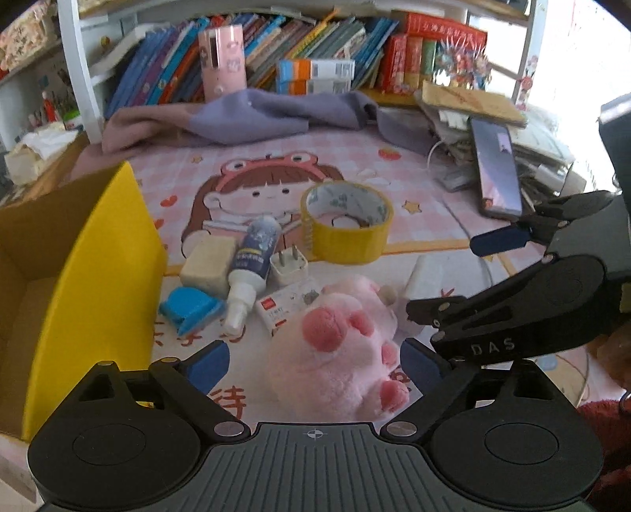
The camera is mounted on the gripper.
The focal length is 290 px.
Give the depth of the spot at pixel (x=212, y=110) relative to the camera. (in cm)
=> 39.1 cm
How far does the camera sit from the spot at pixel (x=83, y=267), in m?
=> 0.130 m
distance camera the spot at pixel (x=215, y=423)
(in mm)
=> 61 mm
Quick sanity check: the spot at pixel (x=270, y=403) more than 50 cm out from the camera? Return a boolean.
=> False
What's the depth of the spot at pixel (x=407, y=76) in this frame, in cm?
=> 52.6 cm
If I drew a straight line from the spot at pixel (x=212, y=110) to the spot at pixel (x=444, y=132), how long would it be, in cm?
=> 35.9 cm
